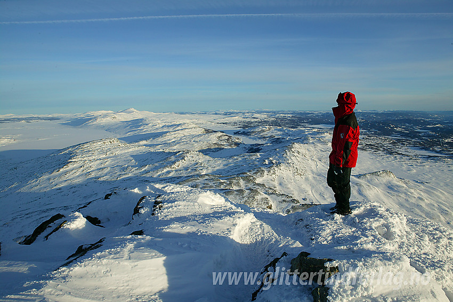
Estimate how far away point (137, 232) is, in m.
5.617
